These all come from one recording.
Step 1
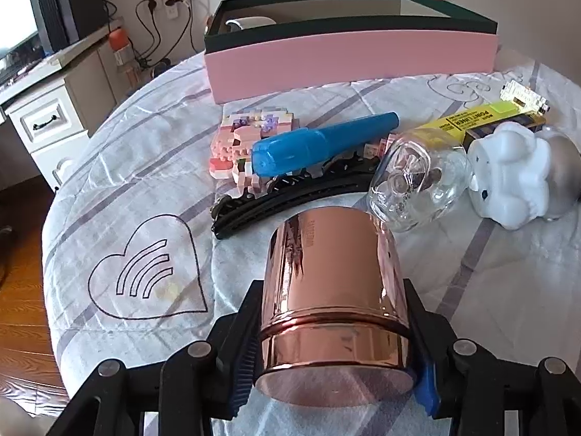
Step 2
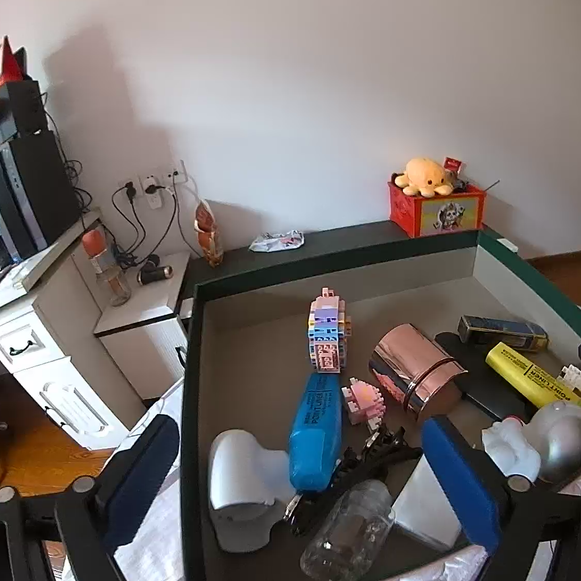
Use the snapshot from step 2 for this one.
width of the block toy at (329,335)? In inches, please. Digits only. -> 1.0
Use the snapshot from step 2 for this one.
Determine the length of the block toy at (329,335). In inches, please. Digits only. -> 2.3
